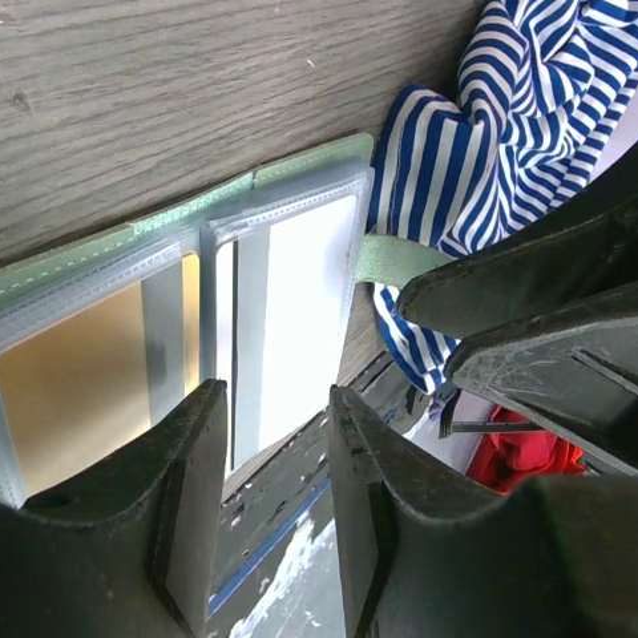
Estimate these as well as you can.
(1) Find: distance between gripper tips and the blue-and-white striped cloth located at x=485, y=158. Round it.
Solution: Measured from the fingertips, the blue-and-white striped cloth located at x=485, y=158 is 0.12m away.
